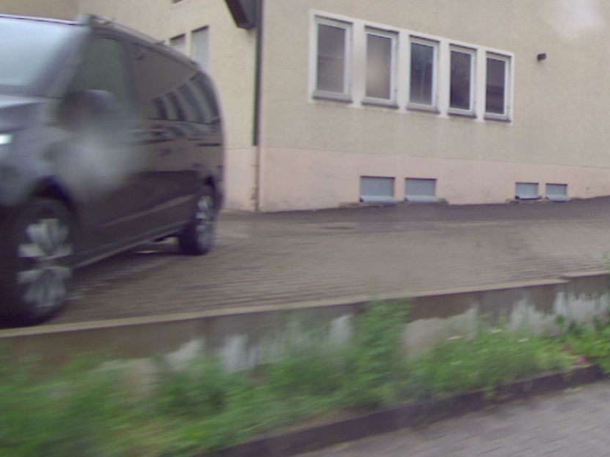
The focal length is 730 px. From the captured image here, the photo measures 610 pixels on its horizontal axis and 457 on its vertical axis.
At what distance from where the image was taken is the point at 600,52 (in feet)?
64.8

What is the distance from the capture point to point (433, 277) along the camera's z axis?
19.8 ft

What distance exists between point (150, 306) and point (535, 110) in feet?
51.7

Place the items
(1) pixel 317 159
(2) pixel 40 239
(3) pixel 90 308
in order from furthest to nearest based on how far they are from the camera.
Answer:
(1) pixel 317 159, (3) pixel 90 308, (2) pixel 40 239

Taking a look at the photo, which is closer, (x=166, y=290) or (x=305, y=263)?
(x=166, y=290)

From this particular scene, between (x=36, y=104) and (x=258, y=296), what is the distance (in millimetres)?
1764

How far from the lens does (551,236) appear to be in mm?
9823

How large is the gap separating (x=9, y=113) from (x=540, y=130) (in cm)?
1653

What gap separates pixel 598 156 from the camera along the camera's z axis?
1994 cm

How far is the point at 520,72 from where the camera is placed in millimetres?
18035

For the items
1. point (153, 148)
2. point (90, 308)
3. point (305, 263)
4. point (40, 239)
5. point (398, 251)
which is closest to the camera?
point (40, 239)

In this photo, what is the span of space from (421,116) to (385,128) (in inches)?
43.7

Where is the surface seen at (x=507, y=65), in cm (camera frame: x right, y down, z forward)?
(517, -404, 1793)

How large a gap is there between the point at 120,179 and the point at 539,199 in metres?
15.0

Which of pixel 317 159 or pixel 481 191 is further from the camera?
pixel 481 191

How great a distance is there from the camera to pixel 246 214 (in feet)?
47.3

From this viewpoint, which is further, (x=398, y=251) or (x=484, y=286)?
(x=398, y=251)

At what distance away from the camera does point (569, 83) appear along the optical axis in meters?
19.1

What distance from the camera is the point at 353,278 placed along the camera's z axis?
238 inches

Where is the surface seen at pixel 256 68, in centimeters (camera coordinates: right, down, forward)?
(-90, -301, 1455)

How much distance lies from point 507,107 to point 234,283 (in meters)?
13.9

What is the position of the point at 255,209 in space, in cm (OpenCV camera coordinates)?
(-91, -37, 1462)

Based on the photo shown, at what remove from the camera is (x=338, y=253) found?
7.62 m
